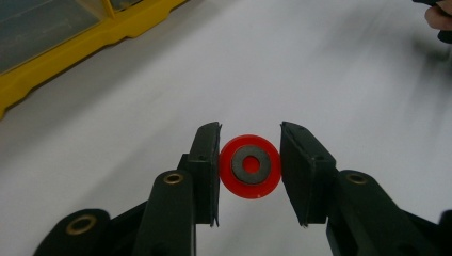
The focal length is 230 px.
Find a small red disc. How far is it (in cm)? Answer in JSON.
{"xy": [249, 190], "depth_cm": 8.7}
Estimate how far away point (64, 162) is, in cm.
17.7
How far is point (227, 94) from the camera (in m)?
0.22
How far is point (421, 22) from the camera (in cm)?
30.6
